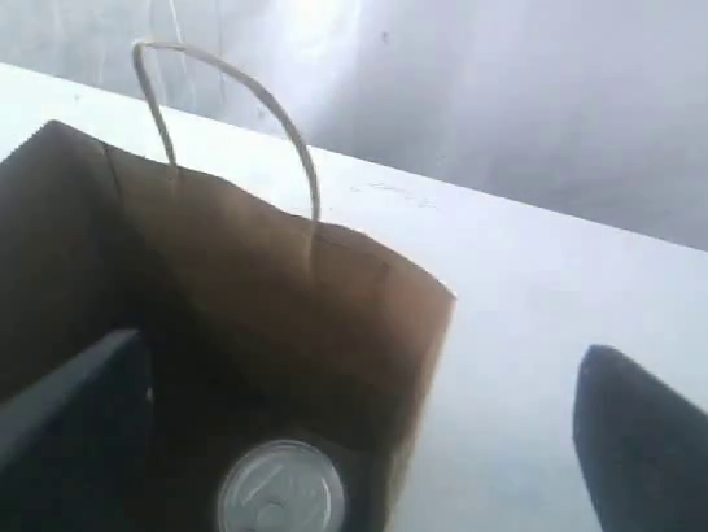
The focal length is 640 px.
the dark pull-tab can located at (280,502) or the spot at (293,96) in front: the dark pull-tab can located at (280,502)
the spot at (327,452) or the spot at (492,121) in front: the spot at (327,452)
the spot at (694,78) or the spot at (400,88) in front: the spot at (694,78)
